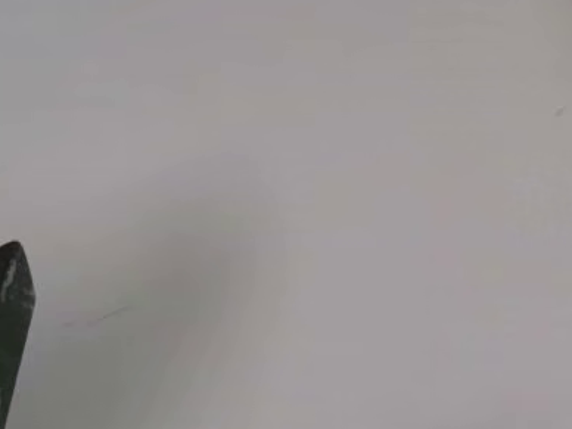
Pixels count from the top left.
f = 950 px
In the real scene, pixel (16, 404) and pixel (55, 59) are separated by 87 mm, point to point.
The distance from the camera to pixel (16, 404) comes out to 229 mm.
A string stretched from pixel (386, 248) to pixel (99, 322) would measure 74 mm.
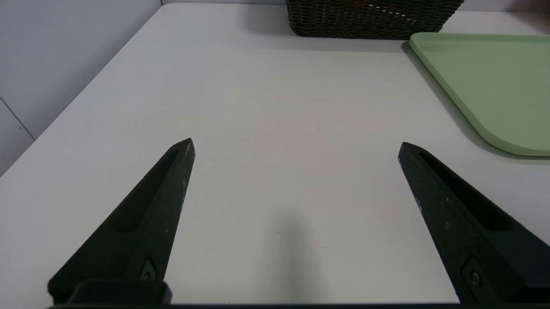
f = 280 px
In the real scene, pixel (350, 179) and pixel (305, 124) are separated by 79 mm, point to point.
The distance from the camera to pixel (465, 135) comes out to 271 mm.
A string stretched from pixel (520, 105) to pixel (202, 30) would measure 446 mm.
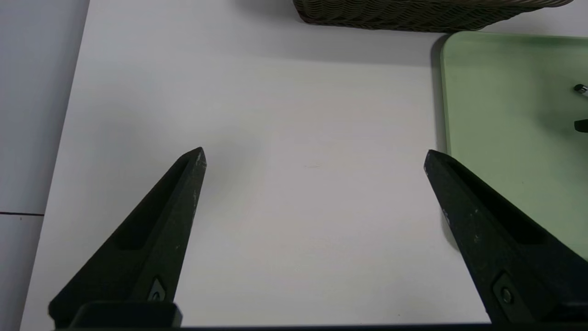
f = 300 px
In the real scene, pixel (401, 56) and pixel (81, 34) are separated by 392 mm, point to point.
The distance from the camera to pixel (278, 136) comes out to 329 mm.
A string stretched from pixel (23, 151) to pixel (159, 241) would measure 315 mm.
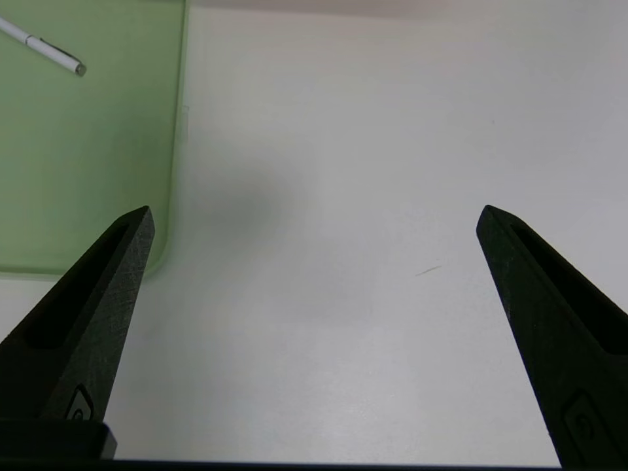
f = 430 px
In the real scene, pixel (535, 152) and pixel (274, 220) are separated by 221 mm, point to point.
The distance from the camera to pixel (239, 112) comes out to 336 mm.
A string stretched from pixel (101, 383) to pixel (431, 94) would measure 342 mm.
